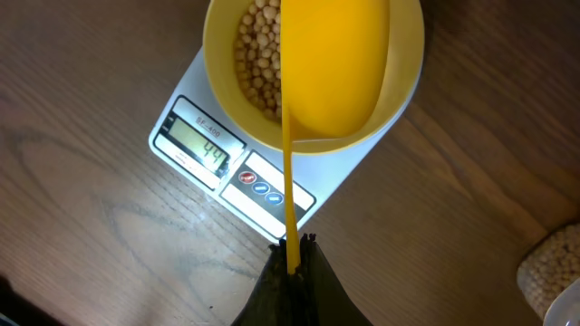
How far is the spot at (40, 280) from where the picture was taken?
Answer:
32.0 centimeters
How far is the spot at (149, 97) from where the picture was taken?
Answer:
26.1 centimeters
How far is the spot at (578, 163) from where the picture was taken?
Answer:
23.4 centimeters
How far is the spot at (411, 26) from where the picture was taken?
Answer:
15.1 centimeters
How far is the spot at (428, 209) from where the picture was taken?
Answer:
25.6 centimeters
